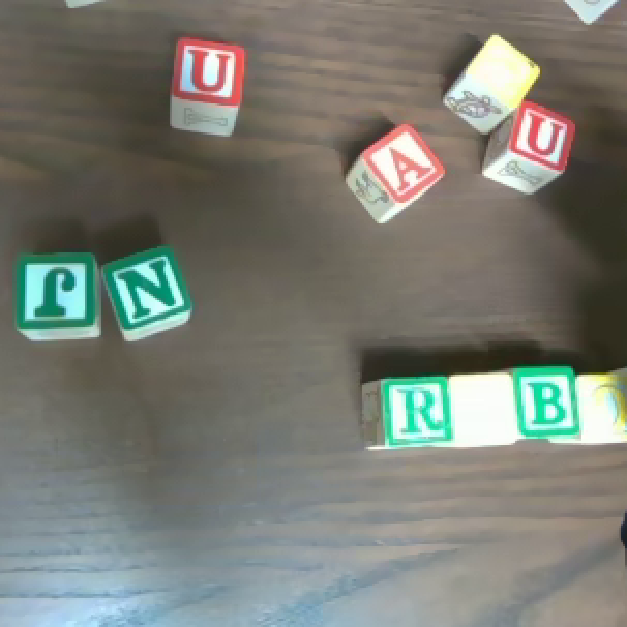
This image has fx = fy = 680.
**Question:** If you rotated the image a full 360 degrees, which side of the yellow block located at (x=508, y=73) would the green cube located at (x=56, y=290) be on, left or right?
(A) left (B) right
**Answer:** A

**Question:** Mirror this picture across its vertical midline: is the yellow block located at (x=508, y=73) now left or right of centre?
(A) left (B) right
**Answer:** A

